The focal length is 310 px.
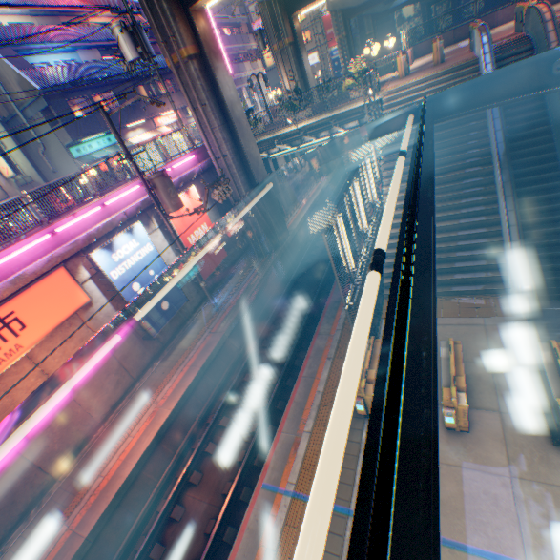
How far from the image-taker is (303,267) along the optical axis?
19.1 metres

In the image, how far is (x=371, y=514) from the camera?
832mm

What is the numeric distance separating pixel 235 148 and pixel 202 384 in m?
12.3

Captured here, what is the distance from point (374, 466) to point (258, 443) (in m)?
10.5

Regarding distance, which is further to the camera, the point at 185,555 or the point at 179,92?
the point at 179,92

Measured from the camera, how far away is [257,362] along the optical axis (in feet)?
44.1

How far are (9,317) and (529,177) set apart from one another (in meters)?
18.3

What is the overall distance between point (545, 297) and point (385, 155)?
27.3 ft

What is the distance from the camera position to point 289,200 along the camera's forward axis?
2570 cm

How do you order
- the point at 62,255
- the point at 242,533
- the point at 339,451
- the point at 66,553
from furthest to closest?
the point at 62,255 > the point at 66,553 > the point at 242,533 > the point at 339,451

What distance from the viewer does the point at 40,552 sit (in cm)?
835

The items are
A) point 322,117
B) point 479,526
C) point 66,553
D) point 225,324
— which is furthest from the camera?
point 322,117

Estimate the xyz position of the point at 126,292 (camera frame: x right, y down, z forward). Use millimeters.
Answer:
(-6242, 506, 12209)

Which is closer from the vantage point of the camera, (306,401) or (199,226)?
(306,401)

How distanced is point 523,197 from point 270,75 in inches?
2286

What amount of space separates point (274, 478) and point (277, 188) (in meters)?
20.2

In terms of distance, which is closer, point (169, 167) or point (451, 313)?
point (451, 313)

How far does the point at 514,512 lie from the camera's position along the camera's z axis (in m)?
5.92

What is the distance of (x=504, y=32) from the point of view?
723 inches

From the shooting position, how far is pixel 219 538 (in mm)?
8310

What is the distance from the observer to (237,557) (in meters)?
6.79

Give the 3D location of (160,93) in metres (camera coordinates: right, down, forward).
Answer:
(-11.72, -18.19, 29.80)

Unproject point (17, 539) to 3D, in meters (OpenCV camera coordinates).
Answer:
(-7.94, 7.84, 8.94)
